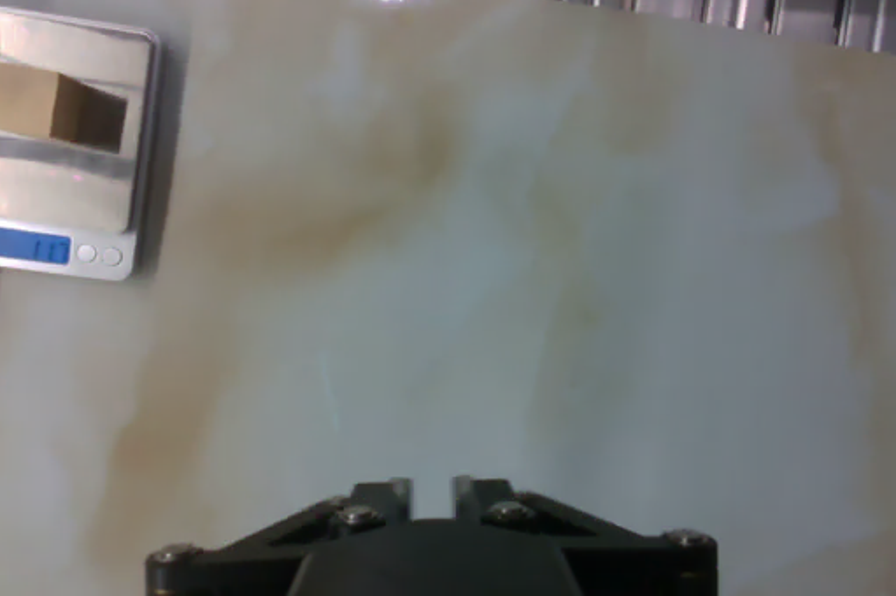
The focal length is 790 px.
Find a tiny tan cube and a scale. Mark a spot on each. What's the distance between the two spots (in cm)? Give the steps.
Tiny tan cube: pixel (42, 106), depth ≈ 35.5 cm
Scale: pixel (30, 200), depth ≈ 39.0 cm
Difference across the image ≈ 4.6 cm
Depth difference = 39.0 - 35.5 = 3.5 cm
Total distance = √(difference across the image² + depth difference²) = √(4.6² + 3.5²) = 5.8 cm
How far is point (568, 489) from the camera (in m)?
0.433
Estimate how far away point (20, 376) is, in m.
0.406
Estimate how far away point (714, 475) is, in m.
0.439
